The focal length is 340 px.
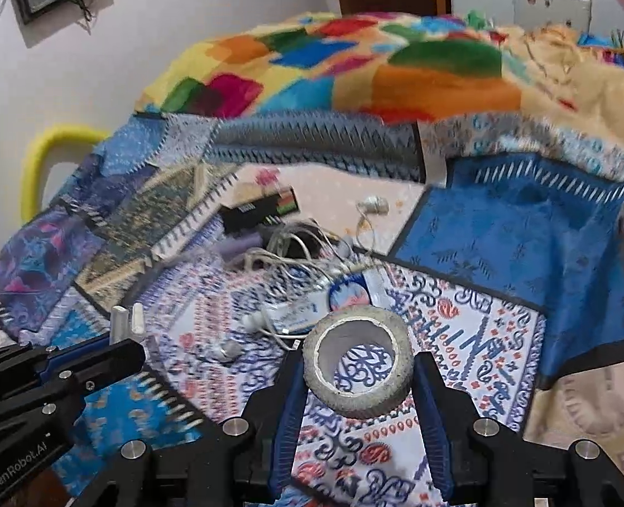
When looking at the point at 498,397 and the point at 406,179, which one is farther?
the point at 406,179

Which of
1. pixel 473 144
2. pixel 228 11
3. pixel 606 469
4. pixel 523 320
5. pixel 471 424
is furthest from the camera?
pixel 228 11

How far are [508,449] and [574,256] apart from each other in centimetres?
28.6

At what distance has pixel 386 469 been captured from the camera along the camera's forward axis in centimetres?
16.1

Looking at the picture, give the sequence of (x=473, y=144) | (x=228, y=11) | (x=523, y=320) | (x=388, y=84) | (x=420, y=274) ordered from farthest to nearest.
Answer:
1. (x=228, y=11)
2. (x=388, y=84)
3. (x=473, y=144)
4. (x=420, y=274)
5. (x=523, y=320)

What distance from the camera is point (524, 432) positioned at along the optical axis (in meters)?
0.152

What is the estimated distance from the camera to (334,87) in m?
0.415

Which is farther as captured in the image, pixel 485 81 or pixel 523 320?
pixel 485 81

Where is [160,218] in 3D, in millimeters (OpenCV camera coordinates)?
(-184, -44, 389)

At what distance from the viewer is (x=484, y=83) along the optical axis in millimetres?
345

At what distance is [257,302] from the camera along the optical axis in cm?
26.2

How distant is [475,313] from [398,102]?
278 millimetres

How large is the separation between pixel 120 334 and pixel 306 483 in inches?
5.21

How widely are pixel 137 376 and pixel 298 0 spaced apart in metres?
2.553

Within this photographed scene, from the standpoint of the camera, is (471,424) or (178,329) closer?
(471,424)

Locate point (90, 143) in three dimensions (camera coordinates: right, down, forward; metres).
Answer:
(-0.843, -0.420, 1.053)

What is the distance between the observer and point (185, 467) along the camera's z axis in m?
0.064

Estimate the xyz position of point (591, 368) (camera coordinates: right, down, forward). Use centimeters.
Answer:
(17.3, 7.0, 15.3)

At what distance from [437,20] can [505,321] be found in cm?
91.0

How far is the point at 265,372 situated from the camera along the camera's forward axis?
0.221 meters

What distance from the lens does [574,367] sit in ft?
0.554

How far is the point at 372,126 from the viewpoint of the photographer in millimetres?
392

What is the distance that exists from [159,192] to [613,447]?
0.543 meters
